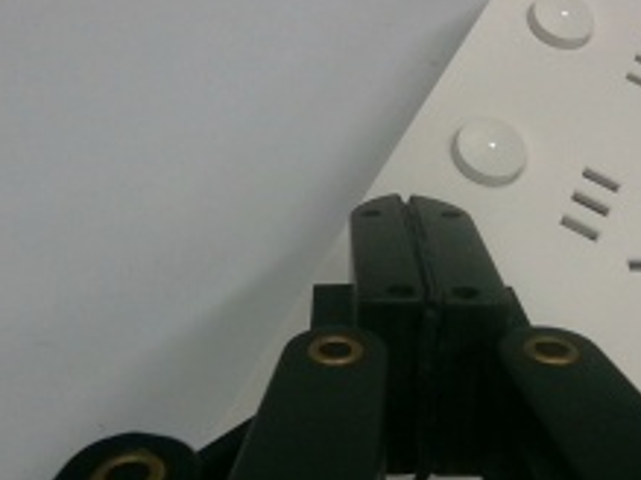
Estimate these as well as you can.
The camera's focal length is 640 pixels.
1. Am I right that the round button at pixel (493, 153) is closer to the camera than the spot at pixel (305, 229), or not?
Yes.
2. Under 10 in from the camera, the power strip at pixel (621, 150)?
Yes.
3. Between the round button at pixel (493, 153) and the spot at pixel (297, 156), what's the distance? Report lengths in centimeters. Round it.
5 cm.
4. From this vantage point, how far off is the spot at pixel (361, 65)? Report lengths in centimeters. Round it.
17 cm.
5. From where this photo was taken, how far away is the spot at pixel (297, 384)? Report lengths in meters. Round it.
0.07 m.
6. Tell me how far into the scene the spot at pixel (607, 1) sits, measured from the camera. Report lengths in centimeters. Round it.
15 cm.
